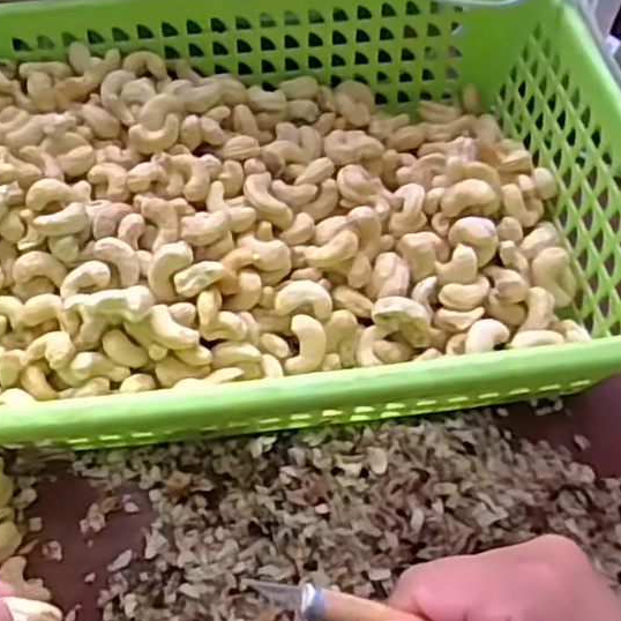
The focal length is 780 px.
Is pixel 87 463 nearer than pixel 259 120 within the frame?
Yes

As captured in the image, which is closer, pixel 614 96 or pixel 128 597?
pixel 128 597

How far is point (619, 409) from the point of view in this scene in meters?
0.403

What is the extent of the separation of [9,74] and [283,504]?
0.912 ft

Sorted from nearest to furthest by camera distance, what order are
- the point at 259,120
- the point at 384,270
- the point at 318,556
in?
the point at 318,556
the point at 384,270
the point at 259,120

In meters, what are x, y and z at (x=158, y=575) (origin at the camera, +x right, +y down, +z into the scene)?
(-0.066, 0.113, 0.338)

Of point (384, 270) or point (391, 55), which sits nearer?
point (384, 270)

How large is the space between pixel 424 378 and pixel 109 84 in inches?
9.73

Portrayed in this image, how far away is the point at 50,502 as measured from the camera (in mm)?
355

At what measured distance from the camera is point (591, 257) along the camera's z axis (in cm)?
40.2

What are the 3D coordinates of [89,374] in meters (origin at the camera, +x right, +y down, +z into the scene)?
(-0.100, 0.029, 0.346)

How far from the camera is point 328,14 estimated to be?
0.448 metres

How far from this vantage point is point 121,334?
35.6 centimetres

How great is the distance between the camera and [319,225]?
1.365 ft

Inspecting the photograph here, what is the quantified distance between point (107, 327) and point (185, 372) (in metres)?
0.042

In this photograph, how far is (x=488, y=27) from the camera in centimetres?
47.4

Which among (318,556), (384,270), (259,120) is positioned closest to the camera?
(318,556)

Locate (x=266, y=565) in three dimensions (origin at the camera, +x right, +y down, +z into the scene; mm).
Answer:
(-20, 105, 333)

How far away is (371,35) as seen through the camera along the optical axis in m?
0.462

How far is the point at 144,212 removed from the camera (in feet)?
1.206

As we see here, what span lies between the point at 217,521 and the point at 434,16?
1.022 feet

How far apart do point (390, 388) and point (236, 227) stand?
5.31 inches

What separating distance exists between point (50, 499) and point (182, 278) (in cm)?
11.9
